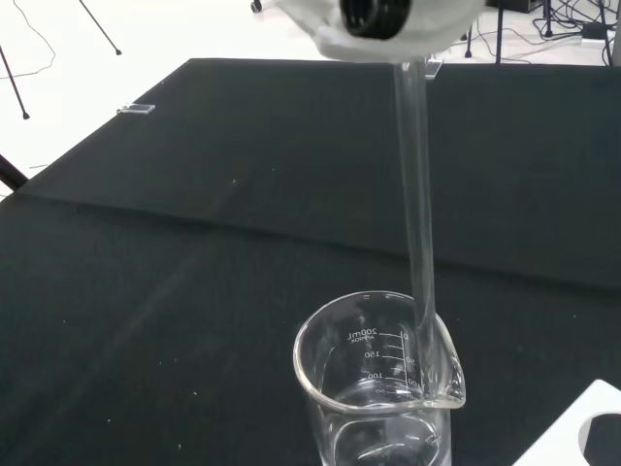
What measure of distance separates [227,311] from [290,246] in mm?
79

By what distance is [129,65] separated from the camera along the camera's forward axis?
285.0 centimetres

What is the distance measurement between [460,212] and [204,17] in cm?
307.0

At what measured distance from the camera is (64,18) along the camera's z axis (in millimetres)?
3584

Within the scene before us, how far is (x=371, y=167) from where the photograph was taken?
1.780 ft

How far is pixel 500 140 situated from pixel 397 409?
0.378 metres

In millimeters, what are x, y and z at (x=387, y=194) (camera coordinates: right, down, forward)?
(63, -34, 505)

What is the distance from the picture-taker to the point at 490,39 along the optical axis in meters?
2.475

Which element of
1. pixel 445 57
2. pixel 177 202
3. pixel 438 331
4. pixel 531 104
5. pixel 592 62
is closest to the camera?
pixel 438 331

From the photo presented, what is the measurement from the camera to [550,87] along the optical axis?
60.9 centimetres

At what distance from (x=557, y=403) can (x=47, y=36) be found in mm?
3664

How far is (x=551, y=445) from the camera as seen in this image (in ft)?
0.724

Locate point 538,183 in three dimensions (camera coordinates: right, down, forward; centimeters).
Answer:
(18.3, -4.2, 48.7)

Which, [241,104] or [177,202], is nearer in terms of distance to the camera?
[177,202]

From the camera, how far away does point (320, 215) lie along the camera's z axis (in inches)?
19.57

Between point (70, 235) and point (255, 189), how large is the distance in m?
0.167

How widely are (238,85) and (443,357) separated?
55.3 centimetres

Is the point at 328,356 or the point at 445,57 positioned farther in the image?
the point at 445,57

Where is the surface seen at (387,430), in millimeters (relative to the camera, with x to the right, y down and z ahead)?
(34, 90, 273)

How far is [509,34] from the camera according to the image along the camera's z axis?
2.525m

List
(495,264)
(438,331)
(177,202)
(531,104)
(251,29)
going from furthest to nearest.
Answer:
(251,29)
(531,104)
(177,202)
(495,264)
(438,331)

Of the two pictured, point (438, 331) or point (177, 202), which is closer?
point (438, 331)

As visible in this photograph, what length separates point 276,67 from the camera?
75.6 centimetres
